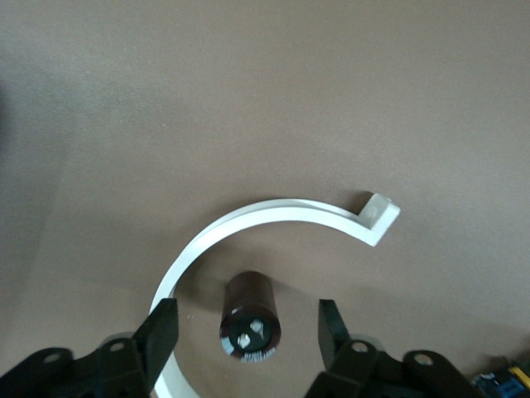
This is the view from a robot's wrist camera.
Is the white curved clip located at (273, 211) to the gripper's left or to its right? right
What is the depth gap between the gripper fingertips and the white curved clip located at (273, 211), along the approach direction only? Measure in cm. 0.9
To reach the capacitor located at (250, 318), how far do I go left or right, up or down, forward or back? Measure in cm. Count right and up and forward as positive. +0.3, +1.0, -1.6
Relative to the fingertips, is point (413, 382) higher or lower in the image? lower
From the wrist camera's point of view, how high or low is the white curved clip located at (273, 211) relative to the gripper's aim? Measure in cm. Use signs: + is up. +5.7
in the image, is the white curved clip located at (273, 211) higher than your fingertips yes
